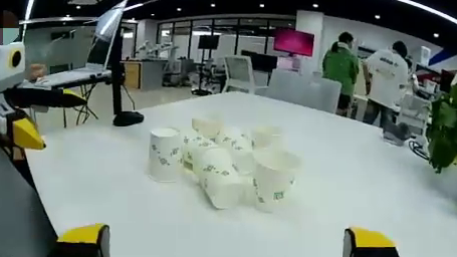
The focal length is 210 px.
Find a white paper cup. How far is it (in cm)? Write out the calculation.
Pixel: (267, 136)
Edge pixels: (251, 137), (280, 137)
Size in the image = 280 - 251 = 29 px
Real size ~ 5.9 cm
Distance from the camera = focal length * real size / size in the image = 210 * 5.9 / 29 = 42.7 cm
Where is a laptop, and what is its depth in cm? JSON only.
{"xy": [106, 29], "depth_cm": 60.6}
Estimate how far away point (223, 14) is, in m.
5.261
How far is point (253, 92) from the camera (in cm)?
229.5
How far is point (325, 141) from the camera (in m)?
0.653
